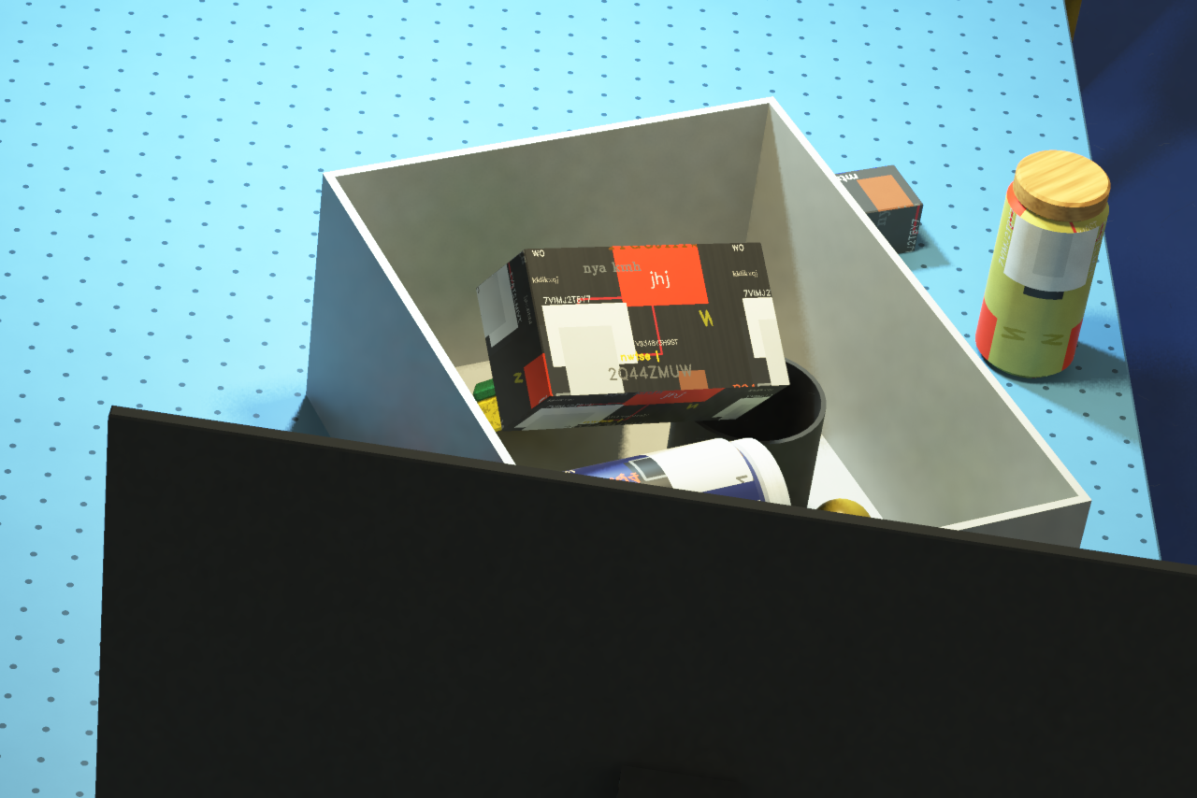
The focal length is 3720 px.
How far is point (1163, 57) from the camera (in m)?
3.87
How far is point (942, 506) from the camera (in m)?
2.20
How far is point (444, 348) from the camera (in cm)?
233.1
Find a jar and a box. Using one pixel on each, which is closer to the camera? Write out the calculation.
Jar: at (1043, 263), depth ≈ 234.1 cm
Box: at (631, 334), depth ≈ 209.5 cm
Compare the depths: 209.5 < 234.1
Closer: box
